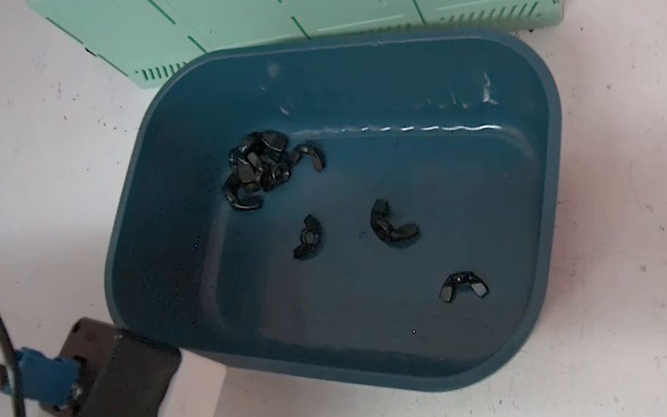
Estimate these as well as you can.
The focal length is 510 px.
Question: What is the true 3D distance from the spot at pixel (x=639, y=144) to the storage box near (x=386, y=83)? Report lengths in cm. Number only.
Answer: 14.8

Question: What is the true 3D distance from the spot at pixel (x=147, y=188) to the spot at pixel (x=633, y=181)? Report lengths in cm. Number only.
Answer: 28.1

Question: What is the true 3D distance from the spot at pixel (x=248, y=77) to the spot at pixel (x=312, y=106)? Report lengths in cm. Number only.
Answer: 4.0

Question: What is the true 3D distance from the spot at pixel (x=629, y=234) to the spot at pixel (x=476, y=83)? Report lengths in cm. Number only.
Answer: 11.4

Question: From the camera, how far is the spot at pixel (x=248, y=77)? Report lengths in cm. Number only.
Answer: 34.5

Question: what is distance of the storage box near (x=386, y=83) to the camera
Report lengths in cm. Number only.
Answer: 31.0

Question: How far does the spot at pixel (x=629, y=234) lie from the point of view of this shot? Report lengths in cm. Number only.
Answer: 24.5

